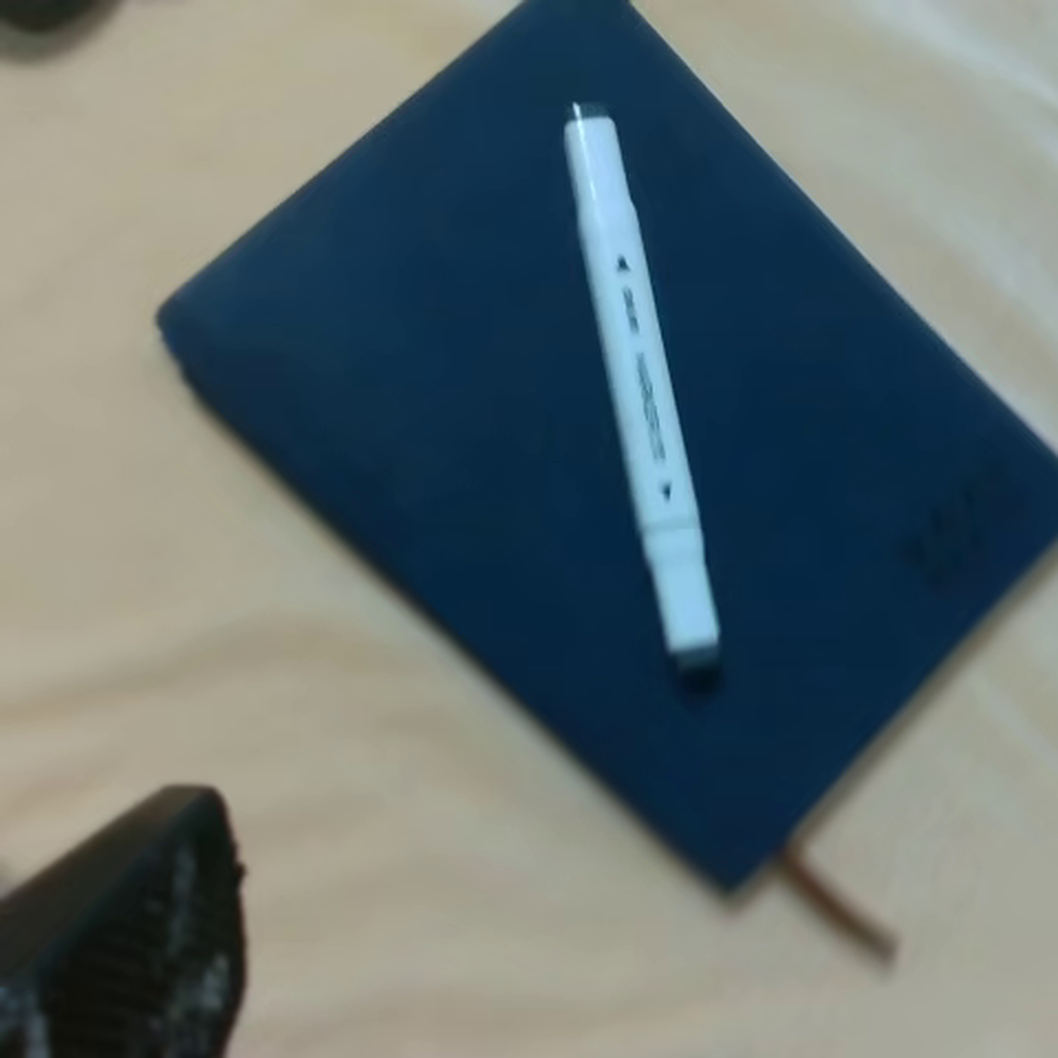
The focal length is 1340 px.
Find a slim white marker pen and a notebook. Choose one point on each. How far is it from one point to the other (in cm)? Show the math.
Slim white marker pen: at (649, 428), depth: about 34.0 cm
Notebook: at (393, 340), depth: about 34.7 cm
Difference across the image: about 7.0 cm
Depth difference = 34.7 - 34.0 = 0.7 cm
Distance = sqrt(difference across the image^2 + depth difference^2) = sqrt(7.0^2 + 0.7^2) = 7.0 cm
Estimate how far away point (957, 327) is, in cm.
39.8
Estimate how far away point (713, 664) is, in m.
0.352
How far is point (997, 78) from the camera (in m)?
0.410
